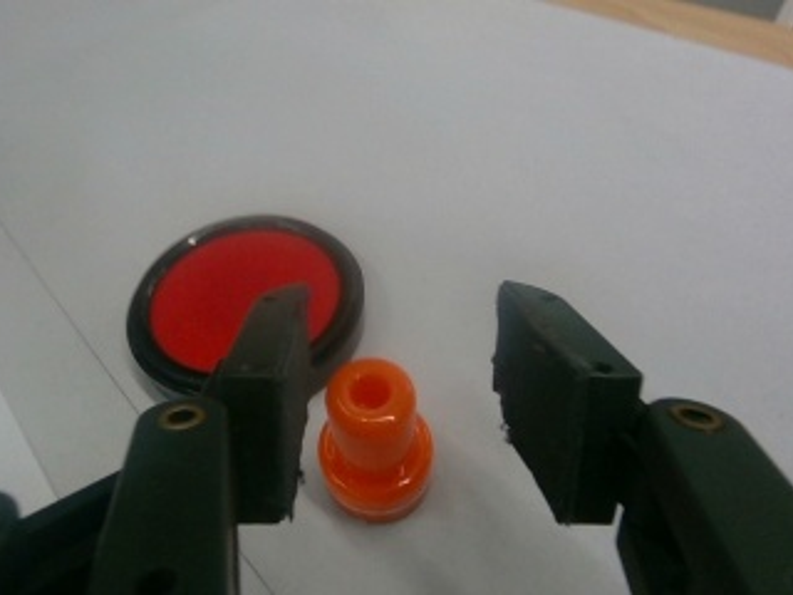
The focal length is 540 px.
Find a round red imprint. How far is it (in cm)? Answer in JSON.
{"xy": [246, 264], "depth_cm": 16.6}
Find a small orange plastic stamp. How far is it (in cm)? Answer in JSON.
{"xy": [377, 440], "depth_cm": 10.6}
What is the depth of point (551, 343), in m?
0.078
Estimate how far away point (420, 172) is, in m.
0.207
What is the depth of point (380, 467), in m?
0.113
